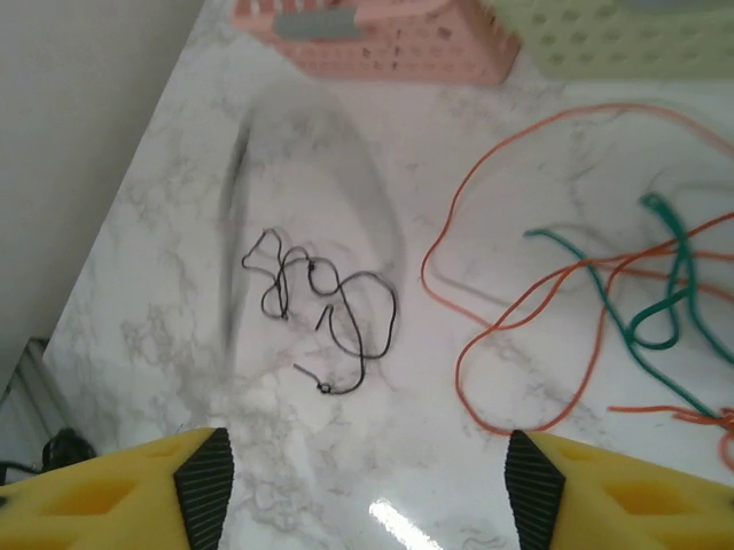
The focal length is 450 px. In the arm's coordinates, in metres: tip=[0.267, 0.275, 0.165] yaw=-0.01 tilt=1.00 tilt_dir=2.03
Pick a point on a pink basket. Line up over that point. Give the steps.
Pink basket: at (429, 40)
Going straight down, the gripper lands at: (557, 459)
Error right in the picture ≈ -0.021 m
Error up in the picture ≈ 0.222 m
Picture right, in the arm's axes = (cos(yaw), sin(yaw)) = (cos(-0.01), sin(-0.01)) = (1.000, -0.010)
Picture up, in the arm's axes = (-sin(yaw), cos(yaw)) = (0.010, 1.000)
Move = error right · picture right + error up · picture up = -0.021 · (1.000, -0.010) + 0.222 · (0.010, 1.000) = (-0.019, 0.222) m
New position = tip + move = (0.267, 0.275) + (-0.019, 0.222) = (0.248, 0.497) m
Length of the move = √((-0.019)² + 0.222²) = 0.223 m
Lined up before the move (within 0.02 m)? 0.223 ≥ 0.02, so no
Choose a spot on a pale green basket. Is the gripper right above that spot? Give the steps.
Pale green basket: at (577, 39)
Going straight down, the gripper lands at: (557, 459)
Error right in the picture ≈ 0.050 m
Error up in the picture ≈ 0.185 m
Picture right, in the arm's axes = (cos(yaw), sin(yaw)) = (cos(-0.01), sin(-0.01)) = (1.000, -0.010)
Picture up, in the arm's axes = (-sin(yaw), cos(yaw)) = (0.010, 1.000)
Move = error right · picture right + error up · picture up = 0.050 · (1.000, -0.010) + 0.185 · (0.010, 1.000) = (0.052, 0.184) m
New position = tip + move = (0.267, 0.275) + (0.052, 0.184) = (0.319, 0.459) m
Length of the move = √(0.052² + 0.184²) = 0.191 m
Lined up (within 0.02 m)? 0.191 ≥ 0.02, so no
